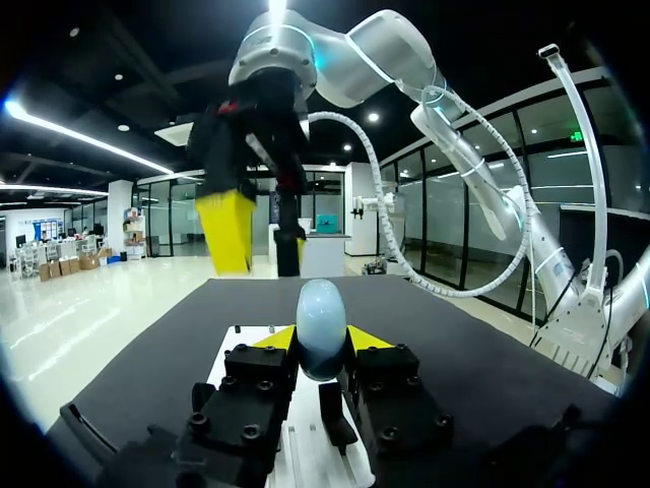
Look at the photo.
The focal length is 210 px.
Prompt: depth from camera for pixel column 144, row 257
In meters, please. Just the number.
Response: 3.83

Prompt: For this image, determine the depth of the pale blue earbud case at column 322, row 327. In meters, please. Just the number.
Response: 0.11

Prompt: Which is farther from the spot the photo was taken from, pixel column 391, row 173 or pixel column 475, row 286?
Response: pixel column 391, row 173

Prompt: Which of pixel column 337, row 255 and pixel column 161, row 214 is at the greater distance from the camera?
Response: pixel column 161, row 214

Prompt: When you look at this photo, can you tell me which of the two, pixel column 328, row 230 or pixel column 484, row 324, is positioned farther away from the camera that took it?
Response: pixel column 328, row 230

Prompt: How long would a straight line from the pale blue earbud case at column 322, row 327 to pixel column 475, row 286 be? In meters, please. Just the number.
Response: 2.91

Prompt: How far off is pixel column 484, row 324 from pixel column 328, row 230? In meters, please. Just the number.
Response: 2.60

